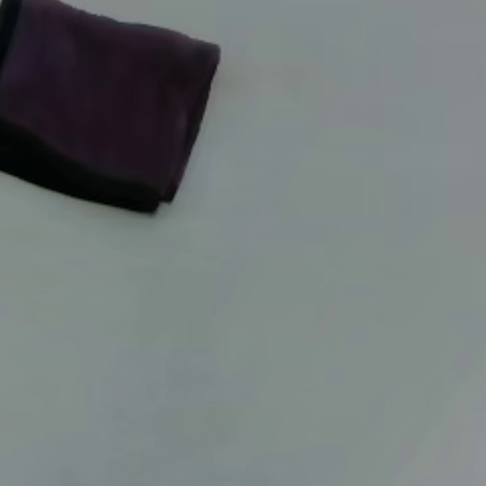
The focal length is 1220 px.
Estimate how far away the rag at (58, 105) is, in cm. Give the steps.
True span ≈ 9.2 cm
Edges: (36, 186), (84, 12)
Span in the image = √((84 - 36)² + (186 - 12)²) = 180 px
Depth = focal length · true span / span in the image = 1220 · 9.2 / 180 = 62.4 cm
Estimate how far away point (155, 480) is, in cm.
52.7
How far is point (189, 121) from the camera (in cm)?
60.6
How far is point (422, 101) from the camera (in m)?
0.65
